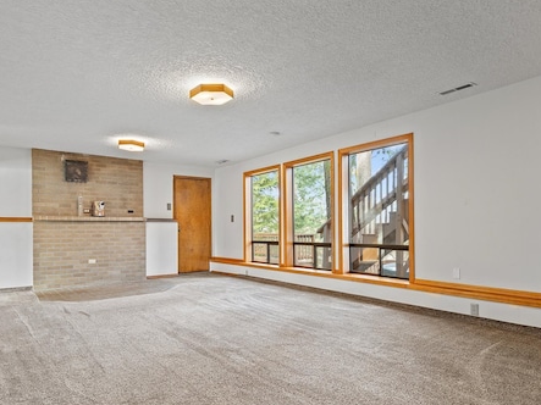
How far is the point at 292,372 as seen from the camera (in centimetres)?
266

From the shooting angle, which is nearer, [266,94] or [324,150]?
[266,94]

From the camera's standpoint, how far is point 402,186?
578 centimetres

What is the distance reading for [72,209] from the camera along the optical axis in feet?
23.5

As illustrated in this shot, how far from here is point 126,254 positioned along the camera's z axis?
767 cm

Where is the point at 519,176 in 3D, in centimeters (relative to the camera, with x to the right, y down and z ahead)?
(265, -27, 417)

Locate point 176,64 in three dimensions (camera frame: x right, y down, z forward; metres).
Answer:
(-0.89, -1.29, 3.47)

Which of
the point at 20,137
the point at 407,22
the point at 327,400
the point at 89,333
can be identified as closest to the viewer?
the point at 327,400

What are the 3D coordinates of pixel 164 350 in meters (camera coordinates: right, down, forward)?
(-0.93, 1.29, 3.08)

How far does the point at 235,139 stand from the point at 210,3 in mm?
3878

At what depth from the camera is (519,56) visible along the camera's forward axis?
3.60 m

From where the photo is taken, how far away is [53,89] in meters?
3.96

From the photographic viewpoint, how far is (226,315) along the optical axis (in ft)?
14.5

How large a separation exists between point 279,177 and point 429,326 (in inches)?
165

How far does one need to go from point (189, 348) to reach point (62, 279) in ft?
16.2

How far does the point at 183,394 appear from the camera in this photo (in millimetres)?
2257

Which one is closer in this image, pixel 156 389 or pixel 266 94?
pixel 156 389

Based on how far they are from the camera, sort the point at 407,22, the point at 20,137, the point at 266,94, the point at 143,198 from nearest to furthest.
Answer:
the point at 407,22 < the point at 266,94 < the point at 20,137 < the point at 143,198

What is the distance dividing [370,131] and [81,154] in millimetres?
5538

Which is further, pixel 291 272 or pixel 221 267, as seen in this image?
pixel 221 267

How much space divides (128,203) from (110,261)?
4.39 ft

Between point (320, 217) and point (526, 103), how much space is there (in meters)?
3.55

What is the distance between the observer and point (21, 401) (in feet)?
6.94
